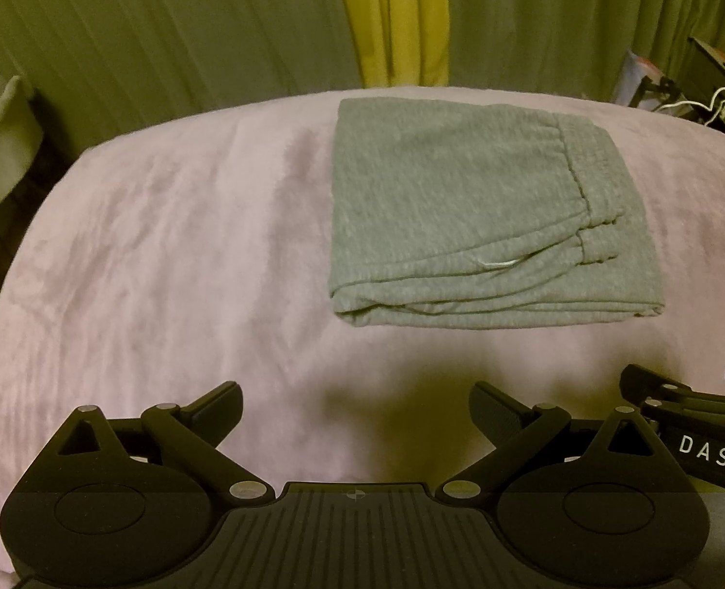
**Question:** what is distance of the spot at pixel x=176, y=350 to the camera
[1] 34.1 cm [2] 52.3 cm [3] 80.0 cm
**Answer:** 1

**Question:** Is the spot at pixel x=78, y=201 out past 23 cm from the camera?
[1] No [2] Yes
**Answer:** 2

**Question:** What's the distance to the spot at pixel x=393, y=176 from the camera position?
[1] 23.8 cm [2] 34.4 cm
**Answer:** 2

**Question:** Please tell me whether the spot at pixel x=97, y=262 or the spot at pixel x=280, y=381 is farther from the camera.
[1] the spot at pixel x=97, y=262 [2] the spot at pixel x=280, y=381
**Answer:** 1

**Question:** which of the spot at pixel x=408, y=300 and the spot at pixel x=553, y=482 does the camera see from farther away
[1] the spot at pixel x=553, y=482 [2] the spot at pixel x=408, y=300
**Answer:** 2

